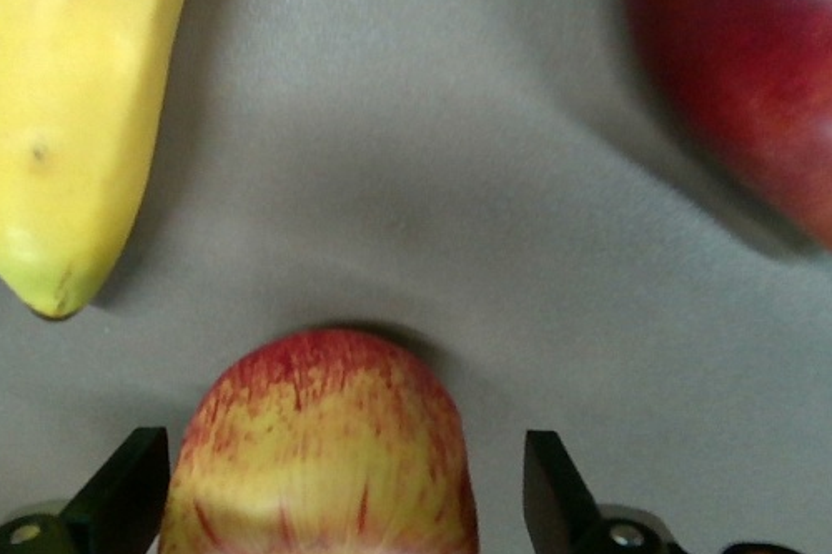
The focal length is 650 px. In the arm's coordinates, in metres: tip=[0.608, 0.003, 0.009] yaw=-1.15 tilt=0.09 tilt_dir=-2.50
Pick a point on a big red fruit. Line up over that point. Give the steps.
Big red fruit: at (779, 37)
Going straight down, the gripper lands at: (346, 468)
Offset right in the image ≈ 0.078 m
Offset up in the image ≈ 0.101 m
Image right, in the arm's axes = (cos(yaw), sin(yaw)) = (cos(-1.15), sin(-1.15)) = (0.408, -0.913)
Image up, in the arm's axes = (-sin(yaw), cos(yaw)) = (0.913, 0.408)
Move = offset right * image right + offset up * image up = 0.078 * (0.408, -0.913) + 0.101 * (0.913, 0.408) = (0.124, -0.030) m
Goal = tip + move = (0.608, 0.003) + (0.124, -0.030) = (0.732, -0.027) m
Distance to move = sqrt(0.124^2 + (-0.030)^2) = 0.128 m
Already lined up (within 0.02 m)? 0.128 >= 0.02, so no
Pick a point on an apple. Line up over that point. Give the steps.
Apple: at (323, 486)
Going straight down, the gripper lands at: (346, 468)
Offset right in the image ≈ 0.000 m
Offset up in the image ≈ 0.026 m, after correcting for the viewing angle (in raw pixels, the point is below the landing spot)
Image right, in the arm's axes = (cos(yaw), sin(yaw)) = (cos(-1.15), sin(-1.15)) = (0.408, -0.913)
Image up, in the arm's axes = (-sin(yaw), cos(yaw)) = (0.913, 0.408)
Move = offset right * image right + offset up * image up = 0.000 * (0.408, -0.913) + 0.026 * (0.913, 0.408) = (0.024, 0.011) m
Goal = tip + move = (0.608, 0.003) + (0.024, 0.011) = (0.632, 0.014) m
Distance to move = sqrt(0.024^2 + 0.011^2) = 0.026 m
Already lined up (within 0.02 m)? 0.026 >= 0.02, so no
